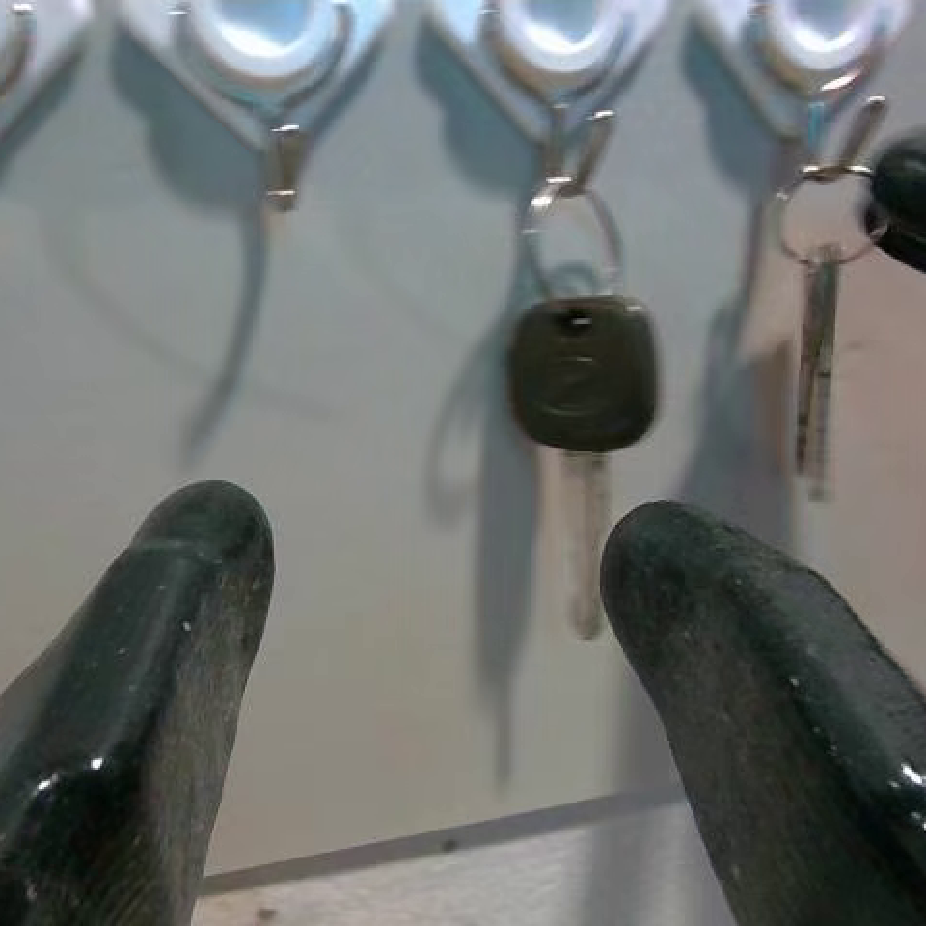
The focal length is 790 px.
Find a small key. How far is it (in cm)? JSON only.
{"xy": [824, 261], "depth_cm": 17.9}
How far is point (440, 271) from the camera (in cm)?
16.9
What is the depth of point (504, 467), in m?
0.179
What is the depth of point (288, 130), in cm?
15.7
